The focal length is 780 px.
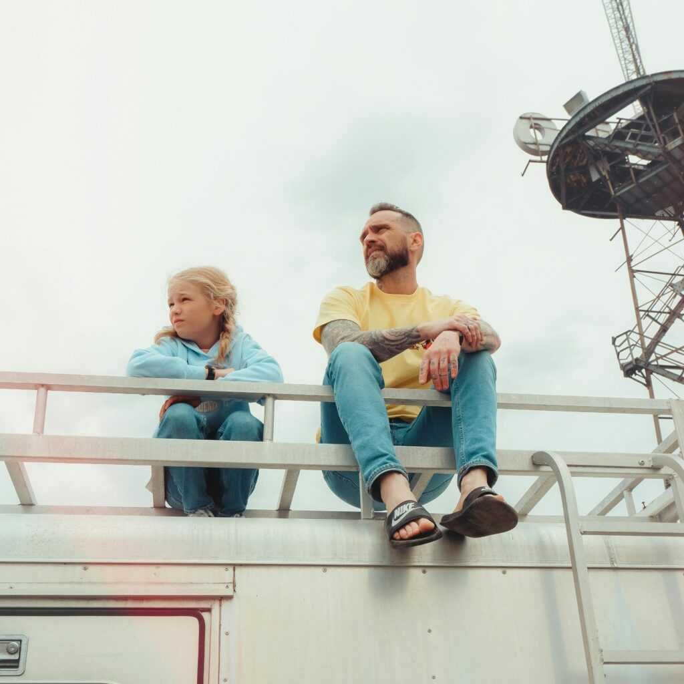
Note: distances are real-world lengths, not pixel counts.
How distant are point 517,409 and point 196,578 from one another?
137 cm

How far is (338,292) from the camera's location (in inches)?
139

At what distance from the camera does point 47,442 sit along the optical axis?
251cm

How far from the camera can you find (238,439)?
2932 millimetres

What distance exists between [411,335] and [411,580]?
1.07 meters

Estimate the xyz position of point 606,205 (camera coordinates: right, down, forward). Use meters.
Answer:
(7.49, -3.88, 22.27)

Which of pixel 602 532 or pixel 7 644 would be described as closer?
pixel 7 644

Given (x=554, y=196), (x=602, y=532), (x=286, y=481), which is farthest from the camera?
(x=554, y=196)

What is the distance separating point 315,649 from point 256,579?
0.84 ft

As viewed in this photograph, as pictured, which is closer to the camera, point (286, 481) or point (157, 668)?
point (157, 668)

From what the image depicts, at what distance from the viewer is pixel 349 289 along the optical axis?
362cm

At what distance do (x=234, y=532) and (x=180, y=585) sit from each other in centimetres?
23

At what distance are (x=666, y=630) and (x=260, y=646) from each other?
1.20 meters

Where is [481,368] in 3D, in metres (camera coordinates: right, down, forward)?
(0.51, 0.10, 2.87)

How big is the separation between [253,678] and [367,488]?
71cm

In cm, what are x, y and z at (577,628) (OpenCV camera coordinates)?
(68, 83, 228)

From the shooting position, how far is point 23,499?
9.39 feet

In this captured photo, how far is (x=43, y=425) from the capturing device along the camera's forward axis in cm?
255

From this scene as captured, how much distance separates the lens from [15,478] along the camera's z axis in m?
2.72

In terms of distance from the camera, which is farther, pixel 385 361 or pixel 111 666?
pixel 385 361

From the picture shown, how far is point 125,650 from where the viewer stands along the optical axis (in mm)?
2004

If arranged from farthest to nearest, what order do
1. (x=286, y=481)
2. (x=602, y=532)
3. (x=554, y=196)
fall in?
(x=554, y=196), (x=286, y=481), (x=602, y=532)

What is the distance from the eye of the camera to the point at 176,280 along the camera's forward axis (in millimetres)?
3529
